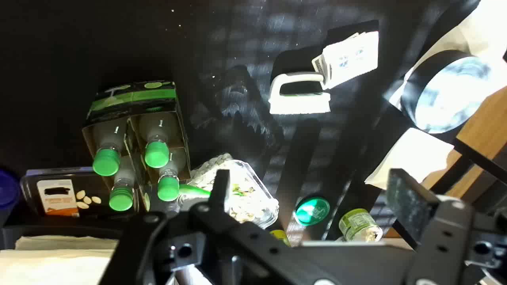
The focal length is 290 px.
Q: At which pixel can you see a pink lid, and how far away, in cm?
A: This photo doesn't show any pink lid.
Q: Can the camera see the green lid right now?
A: Yes
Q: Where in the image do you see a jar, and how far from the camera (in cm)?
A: (358, 225), 72.9 centimeters
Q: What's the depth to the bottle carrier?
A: Around 40.1 centimeters.
